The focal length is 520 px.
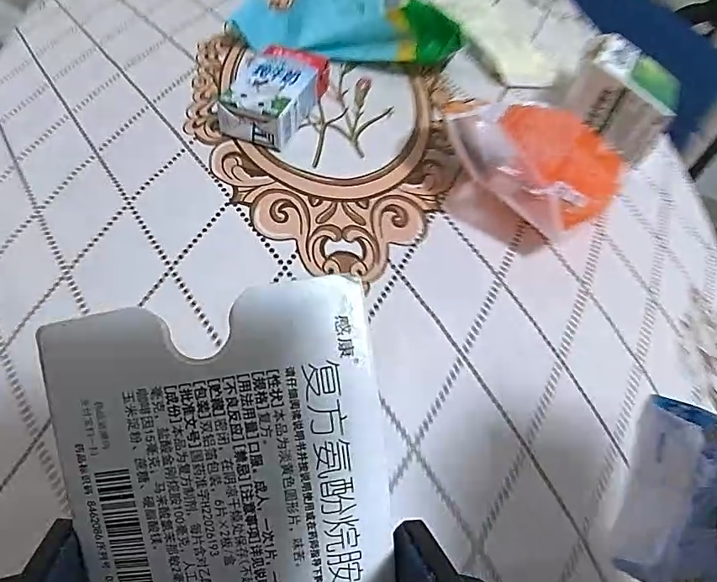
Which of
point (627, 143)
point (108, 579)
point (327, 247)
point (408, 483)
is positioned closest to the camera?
point (108, 579)

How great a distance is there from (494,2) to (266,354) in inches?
25.80

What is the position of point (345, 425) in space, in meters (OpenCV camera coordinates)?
(-0.002, 0.024, 0.091)

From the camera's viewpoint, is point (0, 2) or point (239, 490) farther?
point (0, 2)

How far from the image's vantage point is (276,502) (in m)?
0.086

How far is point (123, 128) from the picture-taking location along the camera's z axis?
1.207ft

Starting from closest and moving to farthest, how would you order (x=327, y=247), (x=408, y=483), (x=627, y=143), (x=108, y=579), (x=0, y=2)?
(x=108, y=579) → (x=408, y=483) → (x=327, y=247) → (x=627, y=143) → (x=0, y=2)

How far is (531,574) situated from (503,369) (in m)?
0.126

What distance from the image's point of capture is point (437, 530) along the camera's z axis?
259 millimetres

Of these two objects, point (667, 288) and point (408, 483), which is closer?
point (408, 483)

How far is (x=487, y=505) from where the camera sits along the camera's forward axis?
271 millimetres

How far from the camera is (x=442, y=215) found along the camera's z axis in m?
0.367

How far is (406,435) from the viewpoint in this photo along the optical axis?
0.283 meters

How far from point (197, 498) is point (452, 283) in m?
0.276

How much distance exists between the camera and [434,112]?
0.426 m

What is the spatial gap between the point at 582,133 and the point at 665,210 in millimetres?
144

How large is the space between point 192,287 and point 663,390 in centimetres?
34.2

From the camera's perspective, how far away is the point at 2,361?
0.260 meters

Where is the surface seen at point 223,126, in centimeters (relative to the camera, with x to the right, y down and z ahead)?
(-9.8, -13.0, 37.6)

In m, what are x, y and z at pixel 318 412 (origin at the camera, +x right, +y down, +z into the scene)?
(-0.007, 0.022, 0.090)

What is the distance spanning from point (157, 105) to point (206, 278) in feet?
0.592

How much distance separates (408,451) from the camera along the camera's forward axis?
10.96 inches

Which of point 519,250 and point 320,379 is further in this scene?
point 519,250
